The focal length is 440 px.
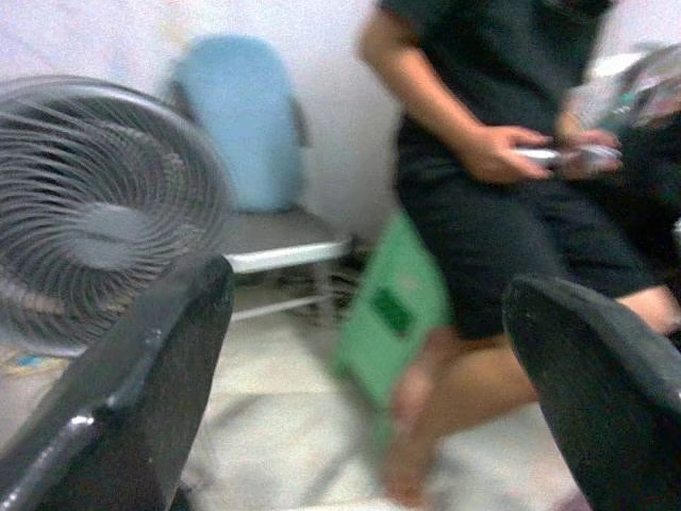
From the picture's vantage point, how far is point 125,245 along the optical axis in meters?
0.411

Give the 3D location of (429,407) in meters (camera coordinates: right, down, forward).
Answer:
(0.168, 0.290, 0.820)

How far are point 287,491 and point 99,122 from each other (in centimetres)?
79.8

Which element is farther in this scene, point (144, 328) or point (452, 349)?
point (452, 349)

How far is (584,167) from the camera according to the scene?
0.866 metres

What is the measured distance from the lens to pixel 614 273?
840 mm

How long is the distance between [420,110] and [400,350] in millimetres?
517

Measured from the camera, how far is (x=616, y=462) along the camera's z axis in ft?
0.218

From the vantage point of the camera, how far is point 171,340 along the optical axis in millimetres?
64

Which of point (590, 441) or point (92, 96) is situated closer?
point (590, 441)

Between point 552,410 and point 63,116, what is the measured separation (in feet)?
1.340

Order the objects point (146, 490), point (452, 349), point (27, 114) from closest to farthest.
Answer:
point (146, 490)
point (27, 114)
point (452, 349)

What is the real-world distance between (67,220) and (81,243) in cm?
2.3

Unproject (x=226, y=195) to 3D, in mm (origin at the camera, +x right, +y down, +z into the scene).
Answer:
(-124, -64, 466)

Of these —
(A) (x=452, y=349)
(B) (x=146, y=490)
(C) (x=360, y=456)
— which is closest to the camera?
(B) (x=146, y=490)

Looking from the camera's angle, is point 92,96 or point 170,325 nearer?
point 170,325

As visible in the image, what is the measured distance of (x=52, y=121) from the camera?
35.1 centimetres

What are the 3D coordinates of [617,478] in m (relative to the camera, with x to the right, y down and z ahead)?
(0.043, 0.035, 0.066)

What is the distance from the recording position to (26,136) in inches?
13.56

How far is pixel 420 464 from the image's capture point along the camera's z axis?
35.05 inches

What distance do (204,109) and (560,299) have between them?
3.479ft

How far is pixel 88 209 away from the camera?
1.275 feet

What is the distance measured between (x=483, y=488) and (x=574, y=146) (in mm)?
783
